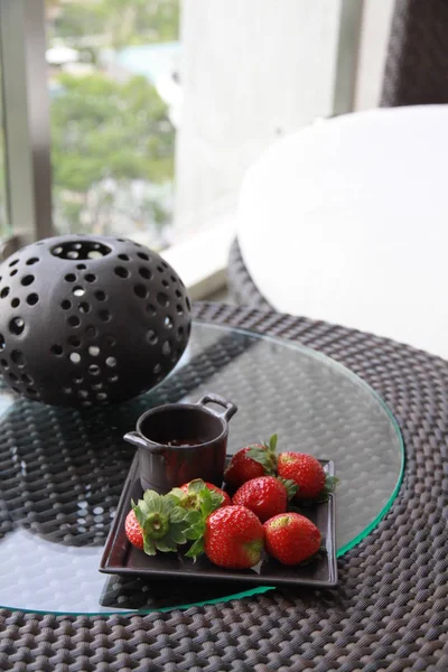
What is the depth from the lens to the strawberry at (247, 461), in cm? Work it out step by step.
Opposite edges: (224, 478), (277, 453)
True size across the view ≈ 5.5 cm
Size in the image = sqrt((277 - 224)^2 + (478 - 453)^2) = 59 px
Focal length ≈ 840 px
Distance = focal length * true size / size in the image = 840 * 5.5 / 59 = 78.3 cm
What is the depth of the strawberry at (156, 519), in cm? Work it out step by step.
Opposite edges: (153, 491), (153, 555)
True size across the view ≈ 5.3 cm
Size in the image = 555 - 491 = 64 px
Distance = focal length * true size / size in the image = 840 * 5.3 / 64 = 69.6 cm
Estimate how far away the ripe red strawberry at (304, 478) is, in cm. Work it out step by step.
Opposite edges: (277, 474), (325, 474)
True size across the view ≈ 4.4 cm
Size in the image = 325 - 277 = 48 px
Distance = focal length * true size / size in the image = 840 * 4.4 / 48 = 77.0 cm
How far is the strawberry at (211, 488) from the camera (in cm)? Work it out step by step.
Opposite edges: (182, 484), (231, 502)
True size across the view ≈ 4.3 cm
Size in the image = sqrt((231 - 182)^2 + (502 - 484)^2) = 52 px
Distance = focal length * true size / size in the image = 840 * 4.3 / 52 = 69.5 cm
